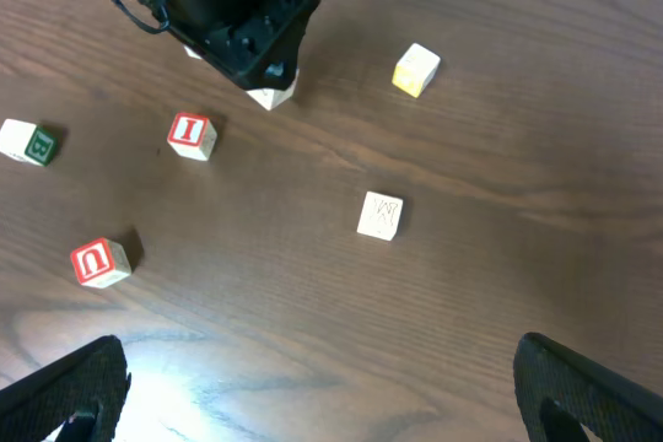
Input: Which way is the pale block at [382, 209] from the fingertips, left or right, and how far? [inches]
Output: right: 2.1 inches
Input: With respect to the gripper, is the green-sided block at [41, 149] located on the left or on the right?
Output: left
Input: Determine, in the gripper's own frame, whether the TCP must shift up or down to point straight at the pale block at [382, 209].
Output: down
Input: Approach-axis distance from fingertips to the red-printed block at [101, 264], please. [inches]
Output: around 8.0 inches
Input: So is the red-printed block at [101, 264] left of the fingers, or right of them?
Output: left
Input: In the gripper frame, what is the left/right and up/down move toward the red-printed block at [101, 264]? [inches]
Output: left: 6.8 inches, down: 3.7 inches
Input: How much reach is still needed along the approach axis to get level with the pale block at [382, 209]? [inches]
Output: around 9.0 inches
